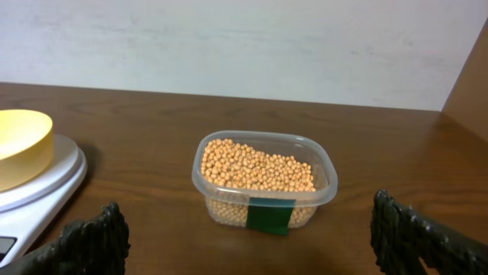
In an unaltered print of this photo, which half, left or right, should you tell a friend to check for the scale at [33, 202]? left
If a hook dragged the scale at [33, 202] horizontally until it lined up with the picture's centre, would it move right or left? right
